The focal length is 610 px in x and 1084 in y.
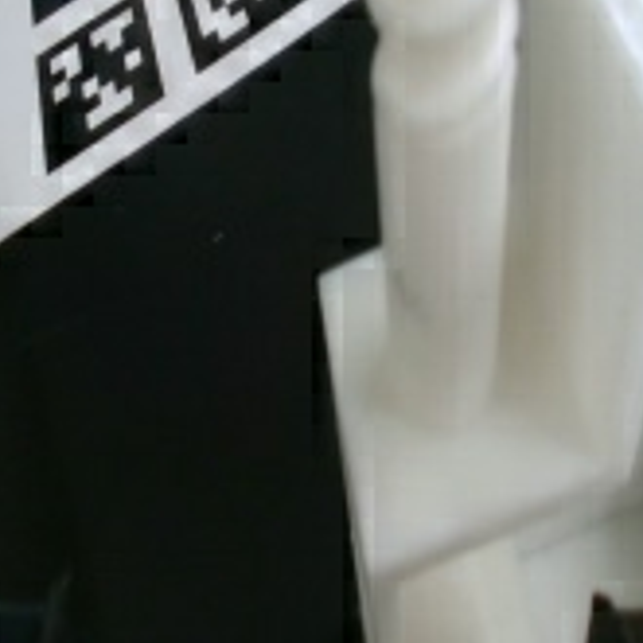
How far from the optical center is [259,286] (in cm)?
19.4

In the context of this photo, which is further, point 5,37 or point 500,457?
point 5,37

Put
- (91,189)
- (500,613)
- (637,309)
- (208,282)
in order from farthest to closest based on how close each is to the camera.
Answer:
(91,189) > (208,282) > (500,613) > (637,309)

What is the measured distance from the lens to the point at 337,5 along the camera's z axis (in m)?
0.240

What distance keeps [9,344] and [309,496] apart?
0.361 feet

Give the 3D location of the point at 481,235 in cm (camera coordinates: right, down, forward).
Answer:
(1.8, -0.5, 7.1)

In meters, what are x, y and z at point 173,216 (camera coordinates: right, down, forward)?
(-0.052, -0.021, 0.211)

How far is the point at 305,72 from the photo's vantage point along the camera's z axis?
0.750ft

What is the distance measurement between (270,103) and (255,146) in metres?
0.013

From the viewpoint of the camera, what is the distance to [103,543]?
0.168 meters

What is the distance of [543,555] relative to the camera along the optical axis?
0.149 m

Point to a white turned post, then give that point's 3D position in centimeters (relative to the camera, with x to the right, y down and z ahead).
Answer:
(461, 111), at (1.4, -1.2, 6.3)

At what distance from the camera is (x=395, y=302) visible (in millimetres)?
79

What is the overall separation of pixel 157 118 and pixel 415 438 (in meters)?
0.174

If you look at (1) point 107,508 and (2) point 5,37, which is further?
(2) point 5,37

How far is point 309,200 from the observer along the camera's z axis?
8.03 inches

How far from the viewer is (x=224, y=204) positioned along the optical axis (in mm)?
209

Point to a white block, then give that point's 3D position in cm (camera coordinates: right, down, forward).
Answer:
(508, 481), at (2.4, 1.2, 8.0)

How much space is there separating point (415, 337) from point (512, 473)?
0.016m
